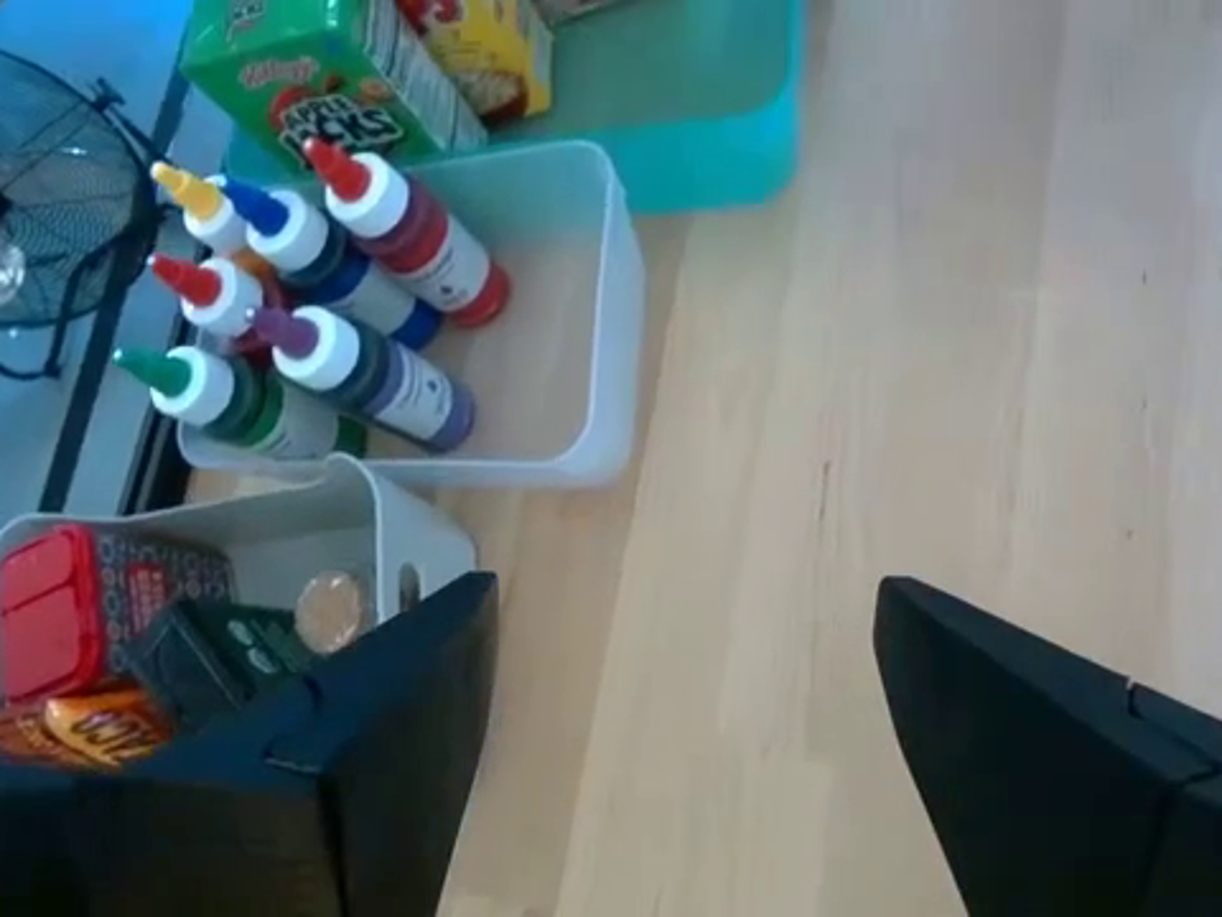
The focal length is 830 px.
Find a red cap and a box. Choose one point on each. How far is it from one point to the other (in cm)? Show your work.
Red cap: pixel (342, 174), depth ≈ 28.8 cm
Box: pixel (314, 67), depth ≈ 30.6 cm
Difference across the image ≈ 5.0 cm
Depth difference = 30.6 − 28.8 = 1.8 cm
Total distance = √(difference across the image² + depth difference²) = √(5.0² + 1.8²) = 5.3 cm
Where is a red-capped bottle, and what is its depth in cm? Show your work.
Location: (388, 212)
Edges: (374, 259), (431, 197)
Size in the image = √((431 − 374)² + (259 − 197)²) = 84 px
Physical size ≈ 3.2 cm
Depth = focal length × physical size ÷ size in the image = 830 × 3.2 ÷ 84 = 31.6 cm
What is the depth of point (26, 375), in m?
1.689
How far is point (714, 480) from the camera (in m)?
0.331
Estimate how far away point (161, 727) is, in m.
0.299
